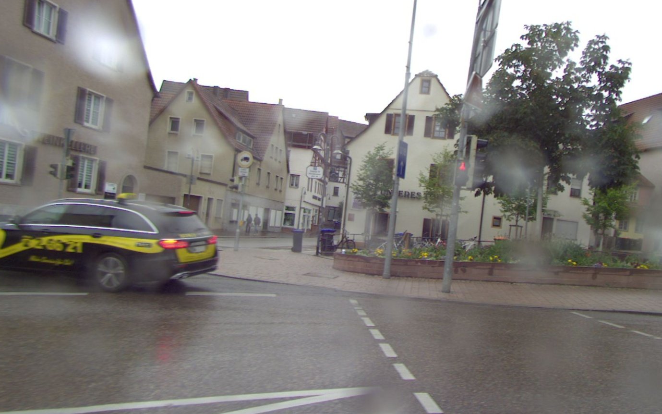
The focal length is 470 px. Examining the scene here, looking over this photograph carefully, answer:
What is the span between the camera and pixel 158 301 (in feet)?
23.9

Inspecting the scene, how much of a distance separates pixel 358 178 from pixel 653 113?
3251cm

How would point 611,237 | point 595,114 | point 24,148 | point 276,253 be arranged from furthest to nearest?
point 611,237 > point 24,148 > point 276,253 > point 595,114

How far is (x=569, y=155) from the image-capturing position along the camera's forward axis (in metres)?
13.7

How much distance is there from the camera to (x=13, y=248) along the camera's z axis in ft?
26.4

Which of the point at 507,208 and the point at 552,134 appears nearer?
the point at 552,134

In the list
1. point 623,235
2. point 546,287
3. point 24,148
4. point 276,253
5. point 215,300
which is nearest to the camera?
point 215,300

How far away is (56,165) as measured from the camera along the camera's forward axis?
20.0 metres

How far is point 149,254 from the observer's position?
758 cm

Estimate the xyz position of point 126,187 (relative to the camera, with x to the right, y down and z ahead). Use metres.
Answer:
(-11.71, -1.09, 27.45)

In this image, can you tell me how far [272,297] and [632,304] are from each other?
6741 mm

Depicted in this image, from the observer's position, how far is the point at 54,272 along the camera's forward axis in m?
9.38

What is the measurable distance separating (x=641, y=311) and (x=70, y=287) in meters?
9.85

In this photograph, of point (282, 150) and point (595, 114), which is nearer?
point (595, 114)

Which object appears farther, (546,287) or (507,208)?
(507,208)

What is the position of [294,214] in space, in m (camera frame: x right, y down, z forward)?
(-4.06, 0.88, 53.87)

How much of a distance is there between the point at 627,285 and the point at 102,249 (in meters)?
11.4

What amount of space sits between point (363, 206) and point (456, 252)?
53.6 feet

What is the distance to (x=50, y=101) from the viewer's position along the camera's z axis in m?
22.1

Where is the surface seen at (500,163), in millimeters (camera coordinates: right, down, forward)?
(5122, -1273, 14145)

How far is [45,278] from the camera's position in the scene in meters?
8.28

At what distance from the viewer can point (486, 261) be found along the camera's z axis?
39.1 feet

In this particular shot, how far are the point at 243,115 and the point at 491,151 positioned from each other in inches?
357
